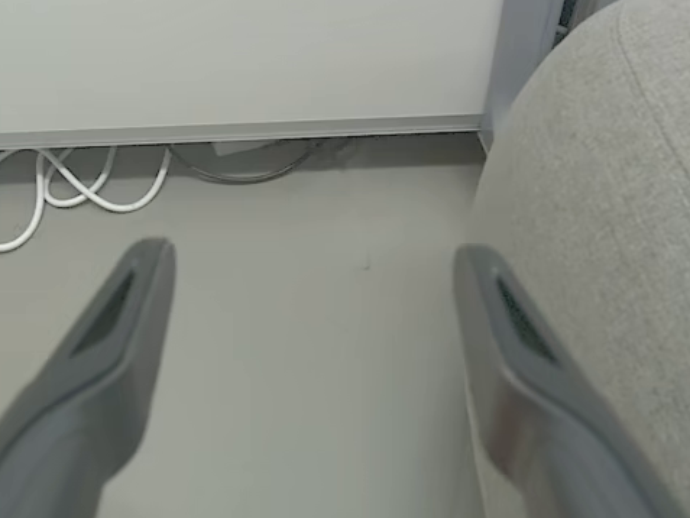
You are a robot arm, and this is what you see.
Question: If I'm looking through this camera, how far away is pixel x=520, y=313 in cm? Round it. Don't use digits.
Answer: Nine centimetres

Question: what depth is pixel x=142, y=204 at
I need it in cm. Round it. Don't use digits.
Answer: Seventy-one centimetres

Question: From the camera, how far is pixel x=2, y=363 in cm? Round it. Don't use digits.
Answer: Fifty-eight centimetres

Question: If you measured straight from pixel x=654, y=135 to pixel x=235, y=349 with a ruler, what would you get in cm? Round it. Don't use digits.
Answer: Forty-one centimetres

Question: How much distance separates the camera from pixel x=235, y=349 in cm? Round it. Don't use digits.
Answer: Sixty centimetres

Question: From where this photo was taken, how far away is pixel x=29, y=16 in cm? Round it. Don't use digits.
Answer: Fifty-seven centimetres

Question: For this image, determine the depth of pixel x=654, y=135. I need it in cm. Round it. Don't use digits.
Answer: Twenty-six centimetres

